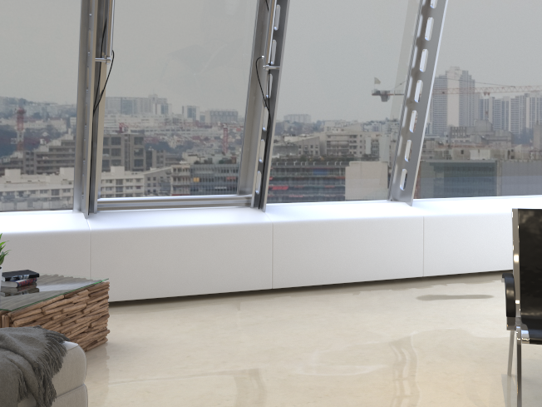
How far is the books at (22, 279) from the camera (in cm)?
468.8
